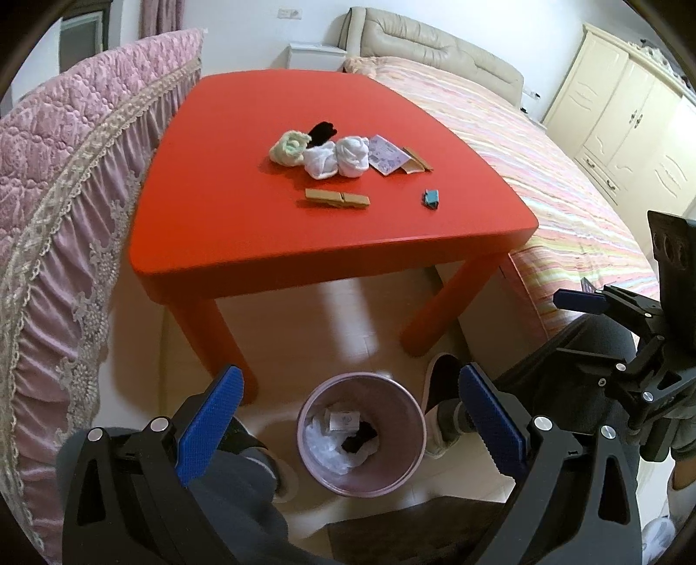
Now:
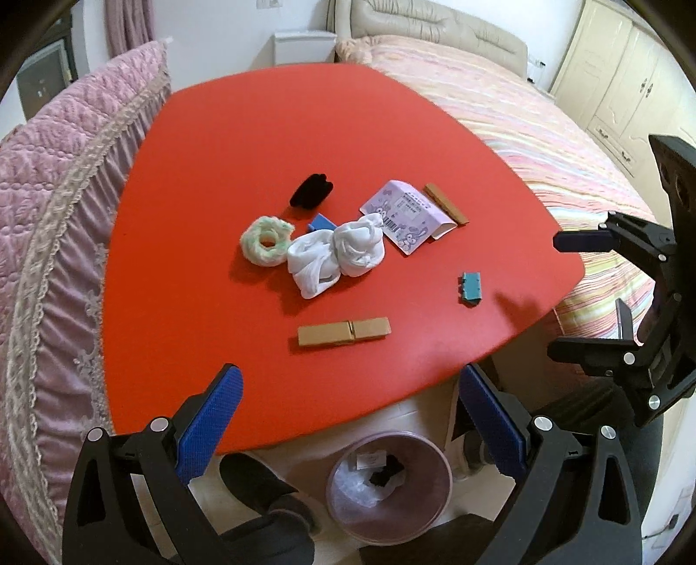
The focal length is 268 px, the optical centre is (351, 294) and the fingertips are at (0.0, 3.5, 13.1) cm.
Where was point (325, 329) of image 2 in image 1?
[324, 193]
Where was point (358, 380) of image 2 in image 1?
[344, 227]
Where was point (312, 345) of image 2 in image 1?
[314, 200]
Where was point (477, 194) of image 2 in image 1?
[444, 159]
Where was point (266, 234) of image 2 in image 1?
[291, 142]
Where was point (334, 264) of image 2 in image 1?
[334, 160]
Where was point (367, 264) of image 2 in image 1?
[356, 166]
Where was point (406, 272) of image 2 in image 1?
[383, 184]
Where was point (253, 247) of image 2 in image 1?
[281, 147]
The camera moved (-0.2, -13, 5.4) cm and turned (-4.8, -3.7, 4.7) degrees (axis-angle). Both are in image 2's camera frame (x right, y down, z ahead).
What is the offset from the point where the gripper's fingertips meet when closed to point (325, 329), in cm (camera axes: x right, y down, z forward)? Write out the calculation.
Match in image 1: (324, 193)
Lens distortion: small
Without the rotation = (324, 193) rotated by (4.8, 3.7, -4.7) degrees = (331, 169)
Parallax in y = 169 − 329 = -160 px
Pixels from centre = 169 − 294 = -125 px
Depth = (focal length × move down − pixels from centre × move ahead) ÷ parallax = (268 × (-13) − (-125) × 5.4) ÷ (-160) = (-3484 − (-675)) ÷ (-160) = -2809 ÷ (-160) = 17.6 cm
Right of the camera = (x − centre x) × depth ÷ focal length = (325 − 351) × 17.6 ÷ 268 = -1.7 cm
Down from the camera = (y − centre y) × depth ÷ focal length = (329 − 294) × 17.6 ÷ 268 = 2.3 cm
Offset = (right, down, depth) − fingertips = (-1.7, 2.3, 17.6) − (0.0, 3.5, 13.1) = (-1.7, -1.2, 4.5) cm
If I closed now, would that point be between the fingertips? no
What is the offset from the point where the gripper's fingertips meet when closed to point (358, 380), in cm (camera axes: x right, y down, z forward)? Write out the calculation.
Match in image 1: (344, 227)
Lens distortion: small
Without the rotation = (344, 227) rotated by (4.8, 3.7, -4.7) degrees = (355, 203)
Parallax in y = 203 − 380 = -177 px
Pixels from centre = 203 − 294 = -91 px
Depth = (focal length × move down − pixels from centre × move ahead) ÷ parallax = (268 × (-13) − (-91) × 5.4) ÷ (-177) = (-3484 − (-491.4)) ÷ (-177) = -2992.6 ÷ (-177) = 16.9 cm
Right of the camera ≈ 0.5 cm
Down from the camera ≈ 5.6 cm
Offset = (right, down, depth) − fingertips = (0.5, 5.6, 16.9) − (0.0, 3.5, 13.1) = (0.5, 2.1, 3.8) cm
If I closed now, would that point be between the fingertips? no
